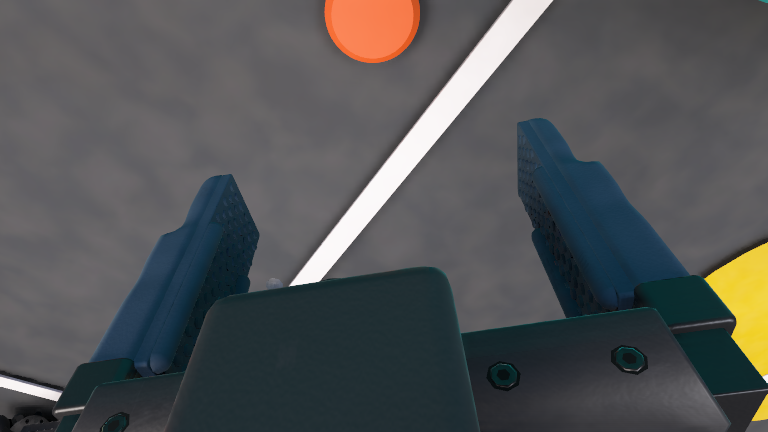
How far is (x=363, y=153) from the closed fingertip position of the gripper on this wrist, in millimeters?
266

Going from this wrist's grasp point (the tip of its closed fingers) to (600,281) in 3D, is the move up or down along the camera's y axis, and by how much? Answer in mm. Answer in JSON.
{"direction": "down", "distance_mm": 25}

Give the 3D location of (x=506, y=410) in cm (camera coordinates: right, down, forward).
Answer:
(1.7, 2.7, 6.2)

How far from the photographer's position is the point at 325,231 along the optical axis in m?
0.475

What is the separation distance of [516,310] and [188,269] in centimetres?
50.3

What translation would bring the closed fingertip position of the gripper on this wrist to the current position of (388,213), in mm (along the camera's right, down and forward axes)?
(7, 9, 305)

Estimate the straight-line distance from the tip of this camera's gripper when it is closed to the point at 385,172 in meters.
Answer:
0.266

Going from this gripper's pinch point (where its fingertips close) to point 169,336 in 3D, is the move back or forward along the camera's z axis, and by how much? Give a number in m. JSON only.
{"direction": "back", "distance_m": 0.057}

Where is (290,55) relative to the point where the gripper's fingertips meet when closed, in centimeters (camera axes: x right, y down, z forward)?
(-7.3, -11.6, 20.5)

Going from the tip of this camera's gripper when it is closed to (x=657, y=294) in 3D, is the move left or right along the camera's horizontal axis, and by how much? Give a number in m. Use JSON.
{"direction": "right", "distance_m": 0.051}

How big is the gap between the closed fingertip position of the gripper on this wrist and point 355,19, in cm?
21.8

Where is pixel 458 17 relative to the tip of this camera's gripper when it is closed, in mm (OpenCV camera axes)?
(59, -141, 191)

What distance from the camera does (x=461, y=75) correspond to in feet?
1.205

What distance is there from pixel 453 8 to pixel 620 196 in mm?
282

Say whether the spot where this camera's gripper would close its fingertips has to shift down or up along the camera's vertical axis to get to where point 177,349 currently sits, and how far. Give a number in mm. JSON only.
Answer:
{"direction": "down", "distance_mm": 43}

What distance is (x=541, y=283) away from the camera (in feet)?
1.745

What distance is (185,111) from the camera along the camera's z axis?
15.34 inches

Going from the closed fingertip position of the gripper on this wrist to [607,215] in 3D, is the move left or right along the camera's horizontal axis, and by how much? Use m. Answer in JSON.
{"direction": "right", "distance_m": 0.052}

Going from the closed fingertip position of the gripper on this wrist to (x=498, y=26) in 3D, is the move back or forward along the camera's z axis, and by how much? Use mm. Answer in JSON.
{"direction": "forward", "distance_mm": 187}

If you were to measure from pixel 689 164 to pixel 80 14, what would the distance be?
0.538m
